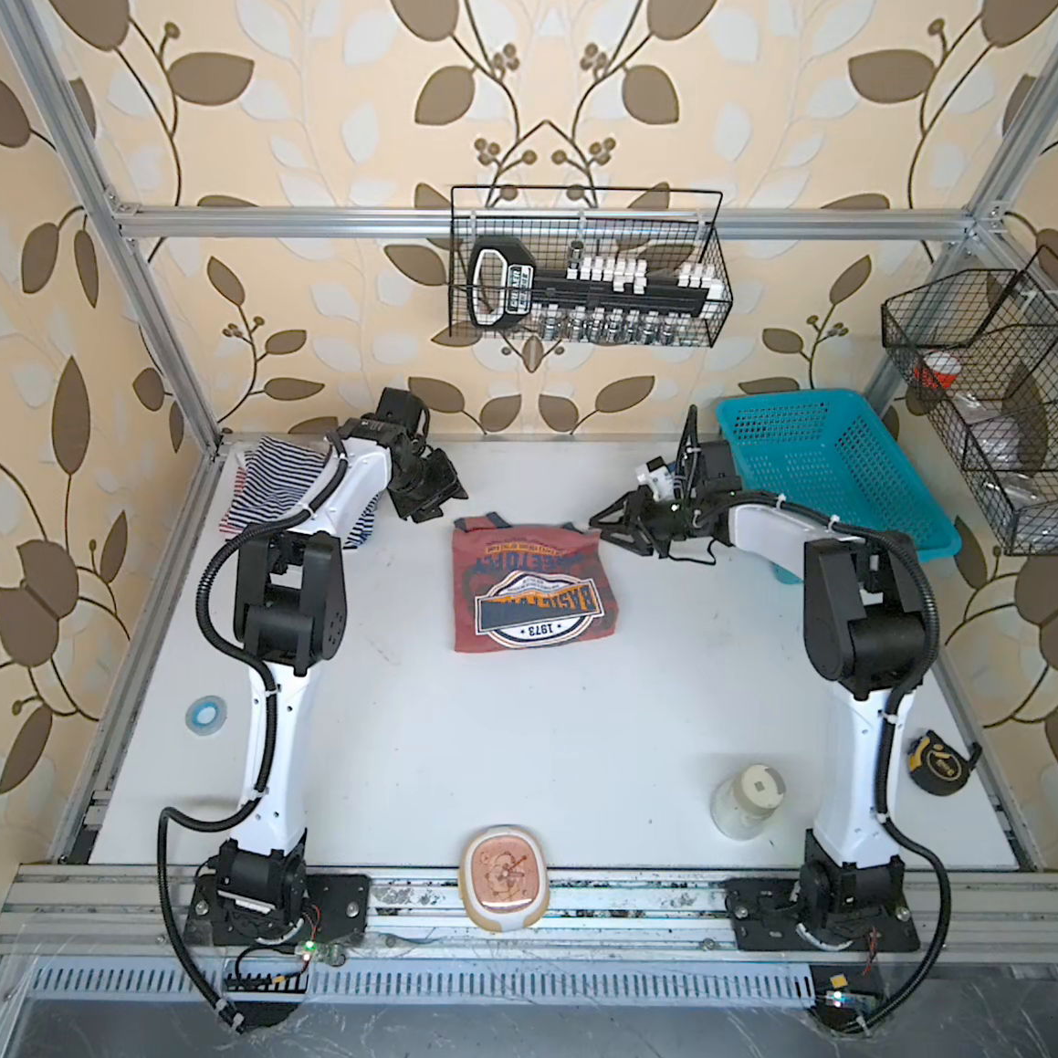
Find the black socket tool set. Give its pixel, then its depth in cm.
(595, 298), 84.5 cm
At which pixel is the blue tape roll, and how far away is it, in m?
(208, 714), 0.903 m
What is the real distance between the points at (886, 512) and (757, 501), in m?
0.468
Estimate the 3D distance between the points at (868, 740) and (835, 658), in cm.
9.0
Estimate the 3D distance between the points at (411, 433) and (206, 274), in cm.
43.1
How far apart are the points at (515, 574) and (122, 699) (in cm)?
59.6
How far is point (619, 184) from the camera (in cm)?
91.9
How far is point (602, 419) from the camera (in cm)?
123.2
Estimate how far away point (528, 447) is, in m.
1.237
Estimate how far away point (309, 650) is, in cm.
62.9
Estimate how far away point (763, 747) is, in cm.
89.5
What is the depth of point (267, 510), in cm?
104.6
